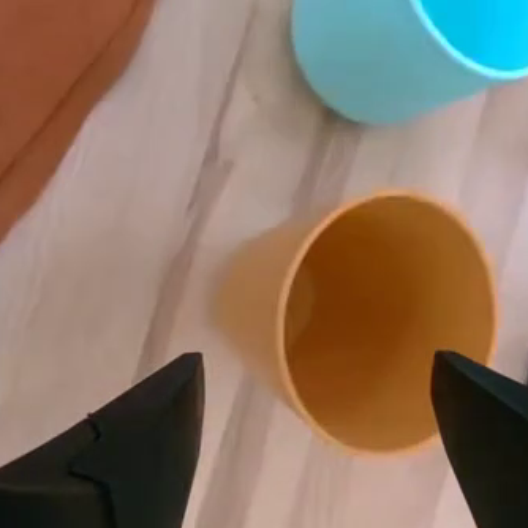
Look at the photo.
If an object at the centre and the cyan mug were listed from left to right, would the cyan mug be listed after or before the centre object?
After

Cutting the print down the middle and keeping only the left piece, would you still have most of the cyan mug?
No

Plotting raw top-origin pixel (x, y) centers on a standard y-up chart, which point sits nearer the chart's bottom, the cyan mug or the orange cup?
The cyan mug

